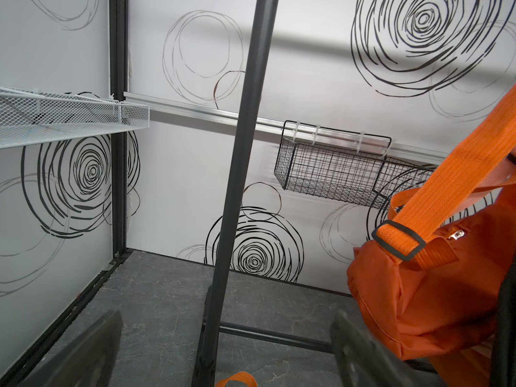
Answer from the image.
**Question:** In the approach direction, what's the distance between the fingertips and the orange strap at (x=478, y=153)? Roughly is fine.
**Answer:** 16 cm

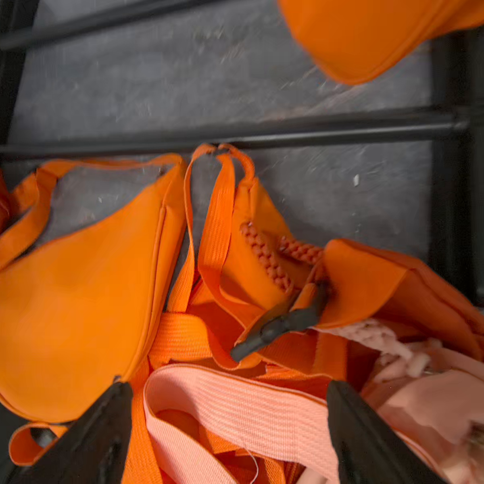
**Question:** In the approach direction, what's the distance between the fingertips and the pink strap at (x=263, y=417)? Roughly is fine.
**Answer:** 5 cm

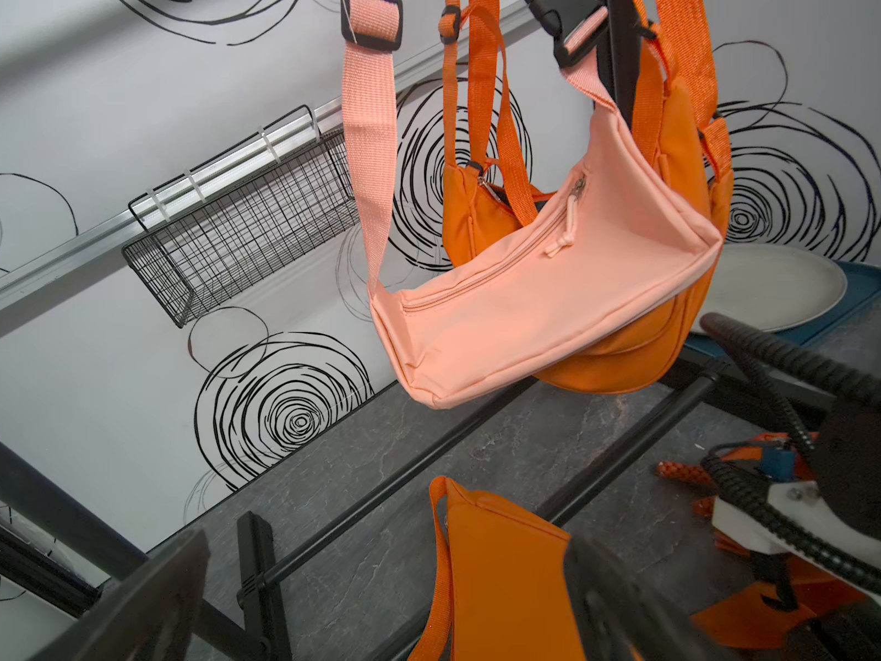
**Question:** In the approach direction, what's the distance between the fingertips and the strap at (x=439, y=625)? Roughly is fine.
**Answer:** 12 cm

